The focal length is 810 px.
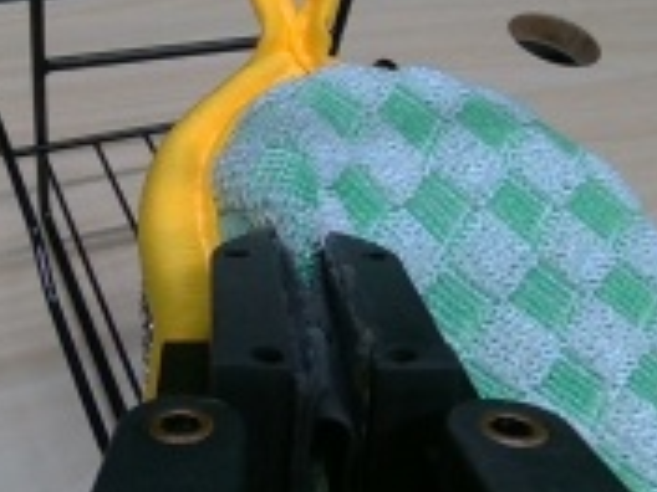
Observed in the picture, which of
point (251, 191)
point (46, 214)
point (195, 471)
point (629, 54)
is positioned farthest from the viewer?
point (629, 54)

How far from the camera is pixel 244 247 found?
110 mm

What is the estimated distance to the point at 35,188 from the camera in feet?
0.953

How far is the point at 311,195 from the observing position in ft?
0.448

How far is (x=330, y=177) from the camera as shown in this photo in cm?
14.3

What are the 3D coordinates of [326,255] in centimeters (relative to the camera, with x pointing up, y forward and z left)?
(-0.1, 11.4, 0.1)

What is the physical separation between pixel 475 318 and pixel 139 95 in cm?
24.4

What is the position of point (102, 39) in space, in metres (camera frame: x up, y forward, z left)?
(0.095, 0.363, 0.104)

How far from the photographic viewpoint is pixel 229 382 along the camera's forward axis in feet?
0.260

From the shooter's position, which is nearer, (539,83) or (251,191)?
(251,191)

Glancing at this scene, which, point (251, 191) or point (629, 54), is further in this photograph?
point (629, 54)

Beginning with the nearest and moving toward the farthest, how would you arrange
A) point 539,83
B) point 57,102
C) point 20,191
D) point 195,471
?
point 195,471
point 20,191
point 57,102
point 539,83

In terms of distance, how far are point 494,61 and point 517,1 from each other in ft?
0.228

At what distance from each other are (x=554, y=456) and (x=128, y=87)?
0.305 meters

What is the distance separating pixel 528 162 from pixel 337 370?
84 millimetres

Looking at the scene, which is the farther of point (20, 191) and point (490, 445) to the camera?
point (20, 191)

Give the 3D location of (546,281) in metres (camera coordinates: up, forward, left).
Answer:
(-0.006, 0.144, -0.037)

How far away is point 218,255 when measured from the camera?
10.7 centimetres

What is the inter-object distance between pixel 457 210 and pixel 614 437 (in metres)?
0.046

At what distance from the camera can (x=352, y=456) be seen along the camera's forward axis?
3.34 inches

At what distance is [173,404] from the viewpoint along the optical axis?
0.074m

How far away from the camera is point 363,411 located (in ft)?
0.270

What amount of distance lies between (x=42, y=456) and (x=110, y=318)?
0.053m
